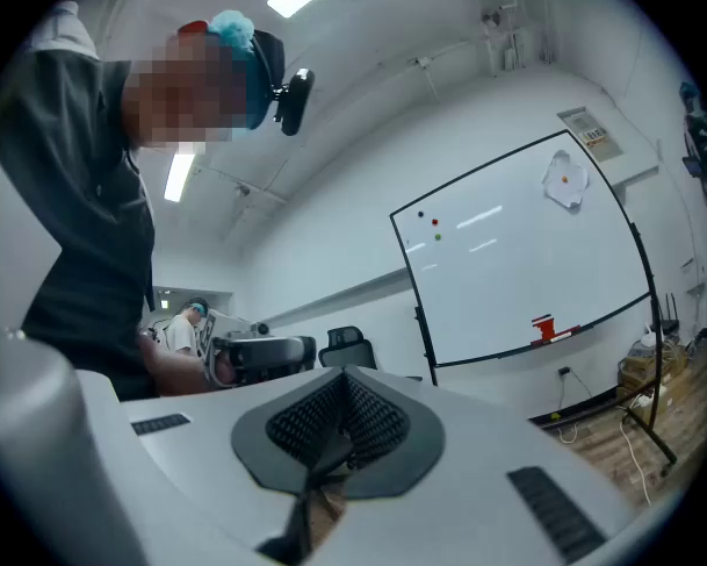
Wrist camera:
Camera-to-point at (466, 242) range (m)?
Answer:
0.79 meters
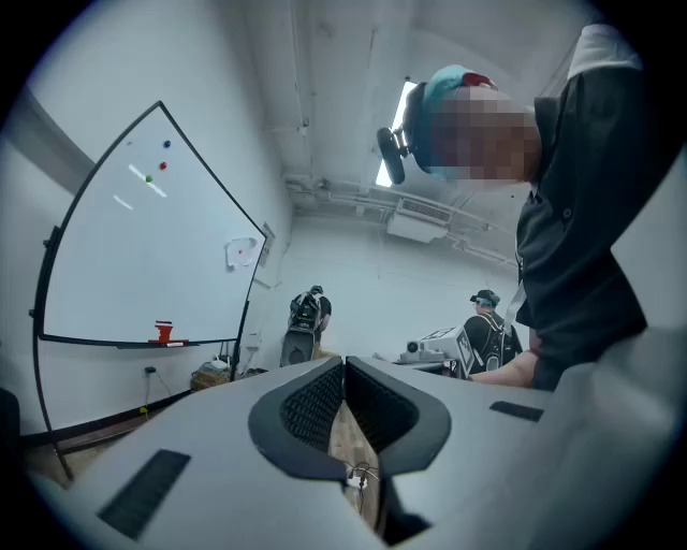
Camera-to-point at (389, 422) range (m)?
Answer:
0.06 meters
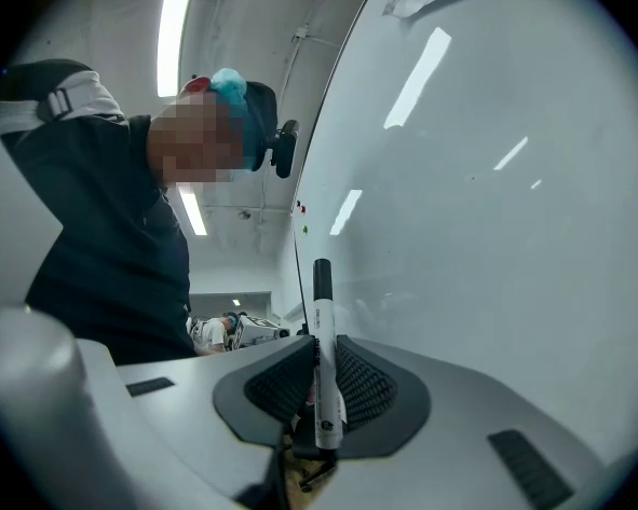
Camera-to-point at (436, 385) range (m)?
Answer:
0.04 meters
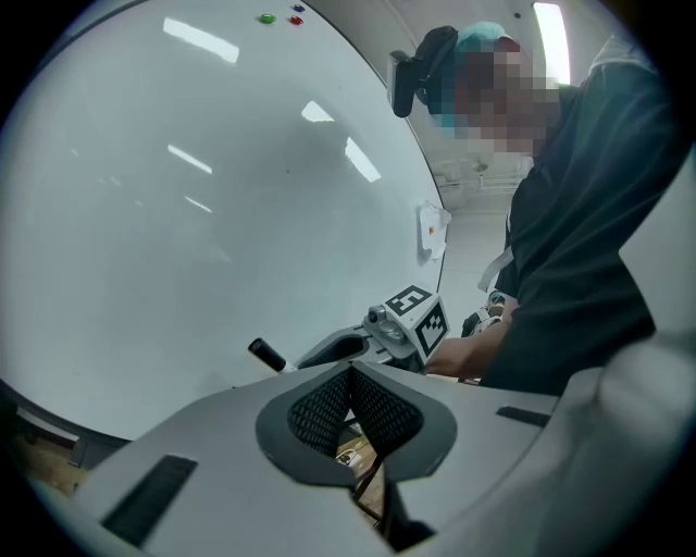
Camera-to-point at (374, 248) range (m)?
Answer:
0.32 meters
